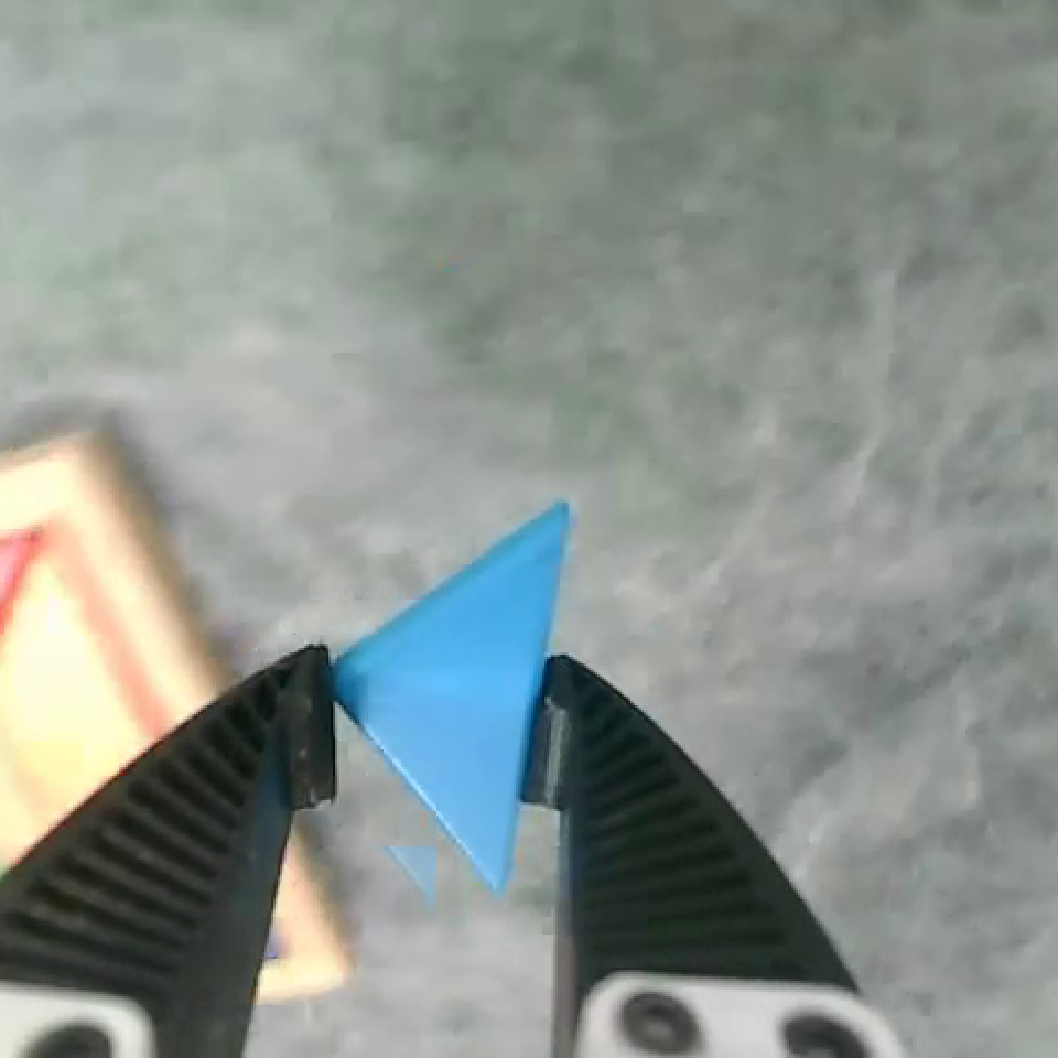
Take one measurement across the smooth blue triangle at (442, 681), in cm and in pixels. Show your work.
Real size ≈ 2.5 cm
Edges: (333, 662), (535, 697)
Apparent size = √((535 − 333)² + (697 − 662)²) = 205 px
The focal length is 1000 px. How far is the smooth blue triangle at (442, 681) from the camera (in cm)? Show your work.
Distance from the camera = focal length × real size / apparent size = 1000 × 2.5 / 205 = 12.2 cm
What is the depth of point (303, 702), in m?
0.113
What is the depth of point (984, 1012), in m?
0.209
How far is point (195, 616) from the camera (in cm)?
16.7
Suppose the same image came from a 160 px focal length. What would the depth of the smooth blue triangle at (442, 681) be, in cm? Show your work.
Distance from the camera = focal length × real size / apparent size = 160 × 2.5 / 205 = 2.0 cm
